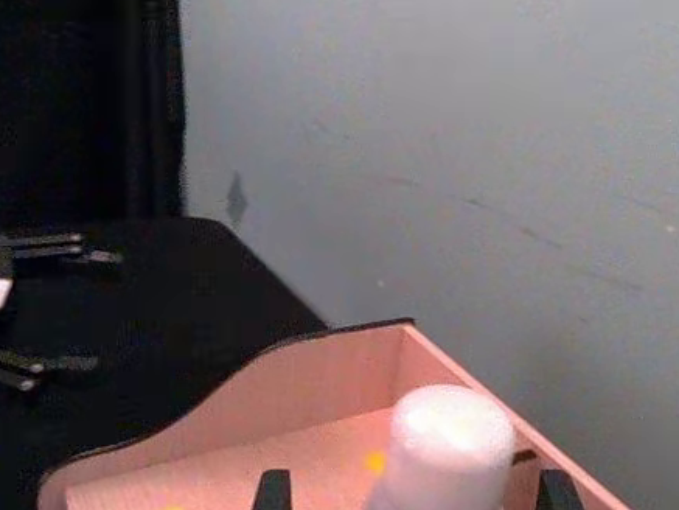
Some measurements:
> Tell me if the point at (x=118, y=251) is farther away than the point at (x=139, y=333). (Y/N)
Y
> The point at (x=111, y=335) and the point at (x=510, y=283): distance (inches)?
That's roughly 14.3 inches.
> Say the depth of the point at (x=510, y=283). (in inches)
It's roughly 15.2 inches from the lens.
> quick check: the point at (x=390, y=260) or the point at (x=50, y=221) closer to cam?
The point at (x=390, y=260) is in front.
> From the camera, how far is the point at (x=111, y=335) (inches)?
Approximately 22.1 inches.
